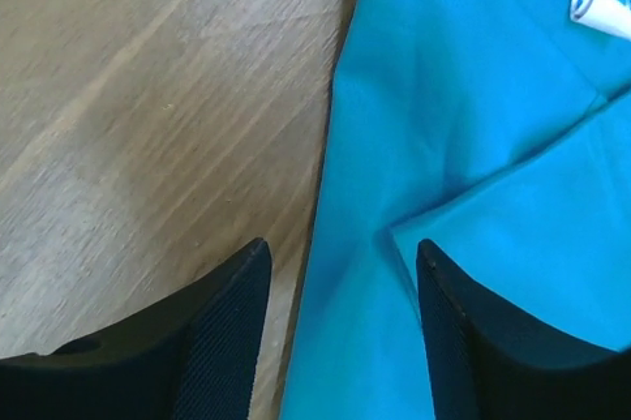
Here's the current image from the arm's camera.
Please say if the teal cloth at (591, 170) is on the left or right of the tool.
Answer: Right
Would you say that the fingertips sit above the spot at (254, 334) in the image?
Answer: Yes
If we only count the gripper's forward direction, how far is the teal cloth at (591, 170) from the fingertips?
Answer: 0.050 metres
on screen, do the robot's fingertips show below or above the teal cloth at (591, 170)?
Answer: Below
